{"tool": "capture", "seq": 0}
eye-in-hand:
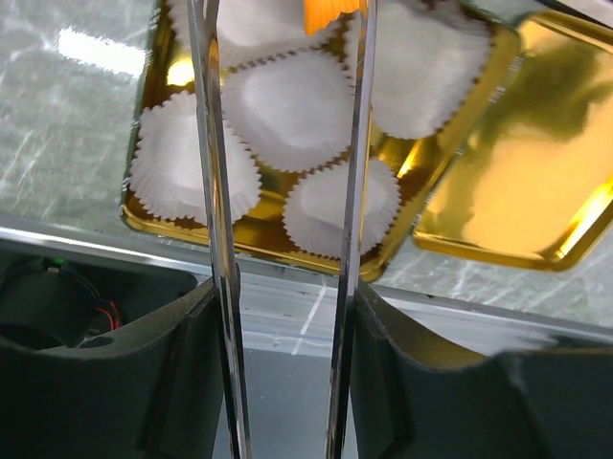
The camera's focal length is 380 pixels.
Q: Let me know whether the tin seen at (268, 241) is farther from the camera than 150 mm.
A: Yes.
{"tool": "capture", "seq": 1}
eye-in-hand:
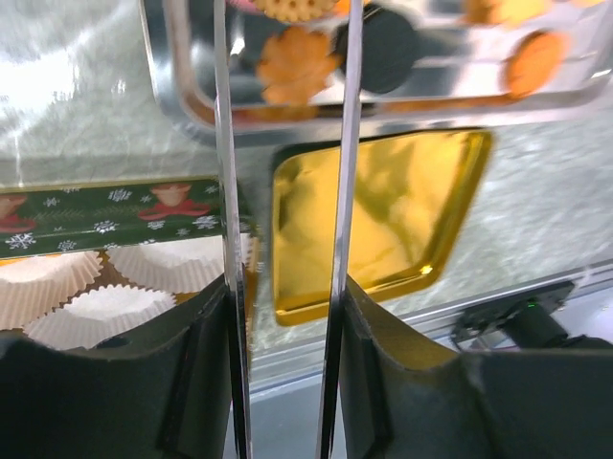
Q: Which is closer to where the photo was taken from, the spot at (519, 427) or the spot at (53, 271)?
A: The spot at (519, 427).
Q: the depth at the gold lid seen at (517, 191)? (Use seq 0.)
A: ~301 mm.
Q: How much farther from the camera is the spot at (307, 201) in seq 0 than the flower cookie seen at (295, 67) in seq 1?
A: 47 mm.
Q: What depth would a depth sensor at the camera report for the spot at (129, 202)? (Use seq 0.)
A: ~211 mm.
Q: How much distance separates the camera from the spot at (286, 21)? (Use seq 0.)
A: ~191 mm.
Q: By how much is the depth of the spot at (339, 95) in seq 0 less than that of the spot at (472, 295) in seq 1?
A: 253 mm.
